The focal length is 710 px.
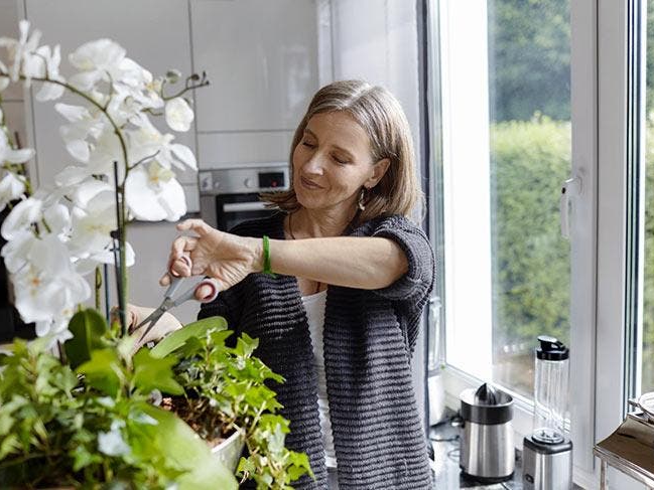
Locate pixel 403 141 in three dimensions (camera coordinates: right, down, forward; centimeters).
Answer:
(13, -18, 122)

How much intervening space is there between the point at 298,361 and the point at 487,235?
93cm

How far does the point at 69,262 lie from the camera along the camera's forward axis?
0.48 metres

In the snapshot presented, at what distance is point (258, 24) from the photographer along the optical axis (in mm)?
2469

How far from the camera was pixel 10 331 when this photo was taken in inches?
98.2

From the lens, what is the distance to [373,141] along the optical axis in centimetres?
118

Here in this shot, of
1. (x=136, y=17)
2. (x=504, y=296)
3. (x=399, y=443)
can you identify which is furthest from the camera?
(x=136, y=17)

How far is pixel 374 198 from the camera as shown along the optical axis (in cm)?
125

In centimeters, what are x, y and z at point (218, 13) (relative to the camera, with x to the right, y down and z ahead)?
(-37, -79, 244)

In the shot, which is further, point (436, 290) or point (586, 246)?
point (436, 290)

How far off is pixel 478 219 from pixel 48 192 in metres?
1.57

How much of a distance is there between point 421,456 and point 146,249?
57.3 inches

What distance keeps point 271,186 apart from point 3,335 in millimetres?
1071

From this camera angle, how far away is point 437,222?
2.10m

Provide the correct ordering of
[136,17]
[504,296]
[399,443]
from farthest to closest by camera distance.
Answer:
[136,17]
[504,296]
[399,443]

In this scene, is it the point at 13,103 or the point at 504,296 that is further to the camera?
the point at 13,103

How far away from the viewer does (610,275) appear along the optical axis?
135 cm

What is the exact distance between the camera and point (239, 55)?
246 centimetres

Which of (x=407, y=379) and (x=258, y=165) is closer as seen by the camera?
(x=407, y=379)

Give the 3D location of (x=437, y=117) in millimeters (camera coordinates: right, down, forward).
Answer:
(323, -373, 2081)

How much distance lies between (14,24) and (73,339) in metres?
2.26

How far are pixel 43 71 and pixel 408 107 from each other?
1.42 m

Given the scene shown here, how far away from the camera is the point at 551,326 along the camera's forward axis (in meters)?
1.67
